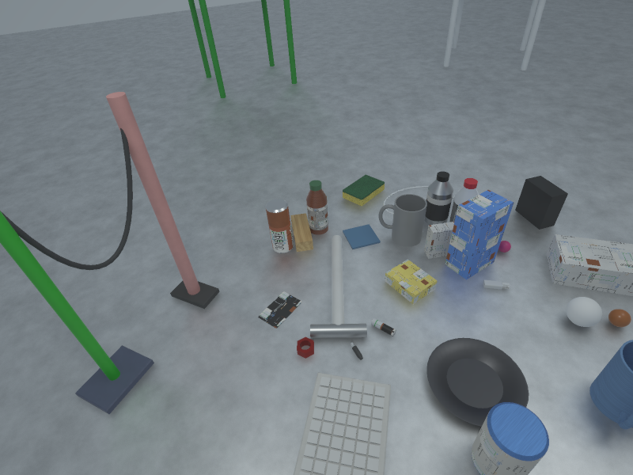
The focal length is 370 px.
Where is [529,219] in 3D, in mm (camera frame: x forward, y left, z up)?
(972, -556, 46)

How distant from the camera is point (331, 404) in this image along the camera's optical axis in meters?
0.620

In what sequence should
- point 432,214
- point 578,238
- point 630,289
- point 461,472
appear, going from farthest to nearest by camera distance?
point 432,214
point 578,238
point 630,289
point 461,472

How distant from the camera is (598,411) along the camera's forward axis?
60.2 cm

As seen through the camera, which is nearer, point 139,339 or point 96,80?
point 139,339

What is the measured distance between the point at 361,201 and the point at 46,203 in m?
0.999

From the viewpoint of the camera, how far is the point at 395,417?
0.614m

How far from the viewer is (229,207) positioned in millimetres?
1115

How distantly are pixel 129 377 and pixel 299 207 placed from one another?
0.610 metres

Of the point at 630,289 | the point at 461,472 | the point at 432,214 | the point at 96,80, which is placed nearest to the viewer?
the point at 461,472

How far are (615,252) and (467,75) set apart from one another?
1396 mm

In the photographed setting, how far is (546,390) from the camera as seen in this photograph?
0.633 meters

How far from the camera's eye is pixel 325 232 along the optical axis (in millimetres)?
993

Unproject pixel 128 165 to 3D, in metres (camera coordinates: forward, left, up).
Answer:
(0.608, 0.306, 0.118)

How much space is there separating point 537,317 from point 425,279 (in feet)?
0.743

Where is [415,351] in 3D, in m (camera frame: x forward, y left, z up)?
(0.706, -0.186, -0.215)

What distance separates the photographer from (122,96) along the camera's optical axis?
558mm

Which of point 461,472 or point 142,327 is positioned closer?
point 461,472

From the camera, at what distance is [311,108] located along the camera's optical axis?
167.2cm

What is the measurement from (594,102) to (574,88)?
17.4cm

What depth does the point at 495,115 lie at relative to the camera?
1.493 meters

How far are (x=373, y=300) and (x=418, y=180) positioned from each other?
51.5cm
